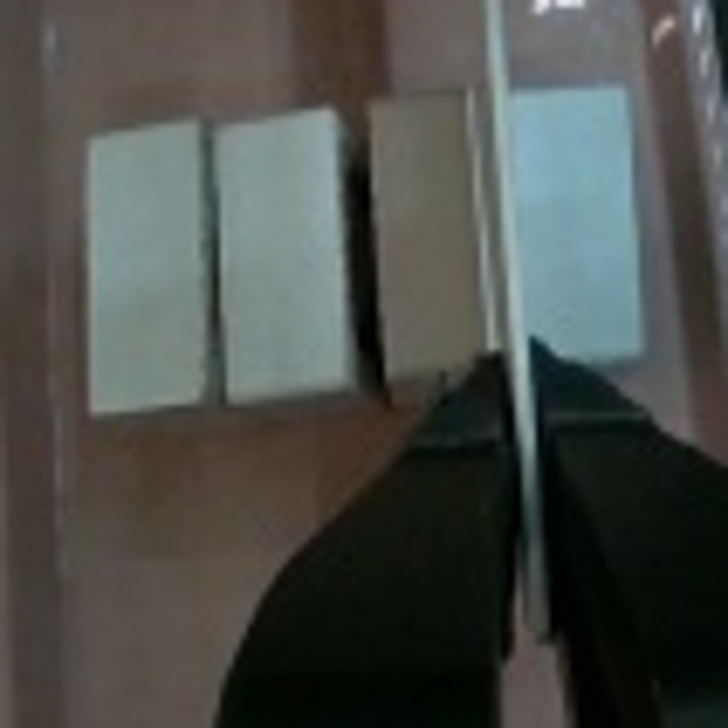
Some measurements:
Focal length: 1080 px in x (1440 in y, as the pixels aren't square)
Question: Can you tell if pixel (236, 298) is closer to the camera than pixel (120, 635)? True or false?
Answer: true

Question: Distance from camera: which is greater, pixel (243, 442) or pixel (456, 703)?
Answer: pixel (243, 442)

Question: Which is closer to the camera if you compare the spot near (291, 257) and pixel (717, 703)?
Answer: pixel (717, 703)

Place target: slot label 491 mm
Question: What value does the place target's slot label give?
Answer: 491 mm

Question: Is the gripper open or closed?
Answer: The gripper is closed on a thin, pale piece.

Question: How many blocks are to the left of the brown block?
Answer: There are two blocks to the left of the brown one.

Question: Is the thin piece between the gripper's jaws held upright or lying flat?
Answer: Held upright

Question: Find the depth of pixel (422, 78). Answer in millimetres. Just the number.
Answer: 232

